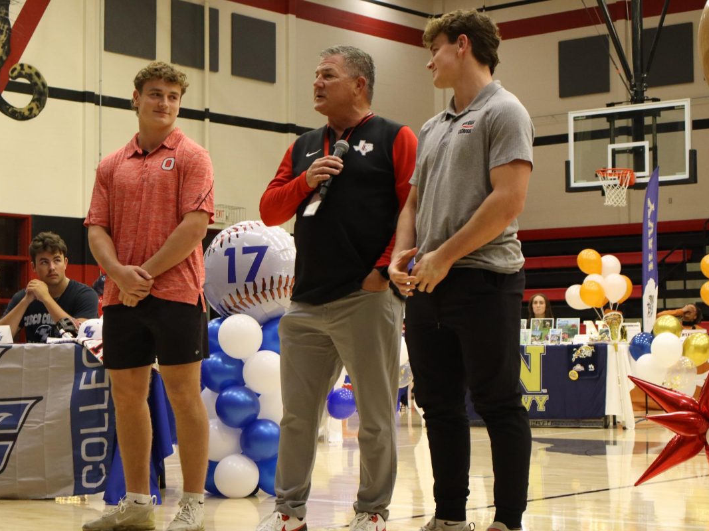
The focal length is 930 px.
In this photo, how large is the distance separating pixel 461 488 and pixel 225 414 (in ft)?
5.57

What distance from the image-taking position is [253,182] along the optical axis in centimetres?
1585

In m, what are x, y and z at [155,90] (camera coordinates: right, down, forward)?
(-0.72, -0.63, 3.36)

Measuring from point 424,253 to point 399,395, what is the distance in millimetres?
6879

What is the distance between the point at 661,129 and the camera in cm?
1228

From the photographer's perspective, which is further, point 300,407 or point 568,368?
point 568,368

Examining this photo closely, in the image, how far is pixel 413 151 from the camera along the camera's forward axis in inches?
118

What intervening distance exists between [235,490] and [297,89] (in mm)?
13016

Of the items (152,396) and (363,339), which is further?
(152,396)

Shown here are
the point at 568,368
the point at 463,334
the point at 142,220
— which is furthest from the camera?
the point at 568,368

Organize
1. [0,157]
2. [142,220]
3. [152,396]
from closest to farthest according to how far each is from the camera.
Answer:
[142,220]
[152,396]
[0,157]

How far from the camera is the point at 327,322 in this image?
289 centimetres

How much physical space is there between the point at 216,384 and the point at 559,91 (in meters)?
14.4

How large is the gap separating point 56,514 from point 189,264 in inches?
49.4

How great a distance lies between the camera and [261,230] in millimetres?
4545

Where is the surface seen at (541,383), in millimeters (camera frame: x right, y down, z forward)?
(1686, 1061, 8428)

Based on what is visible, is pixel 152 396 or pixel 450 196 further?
pixel 152 396

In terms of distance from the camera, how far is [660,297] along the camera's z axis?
15447mm

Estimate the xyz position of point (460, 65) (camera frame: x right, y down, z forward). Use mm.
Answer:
(315, -598, 2793)

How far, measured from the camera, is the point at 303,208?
3035 millimetres

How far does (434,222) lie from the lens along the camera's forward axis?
2.75 metres

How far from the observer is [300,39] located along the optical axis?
16.6 m

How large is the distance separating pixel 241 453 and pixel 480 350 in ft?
6.51
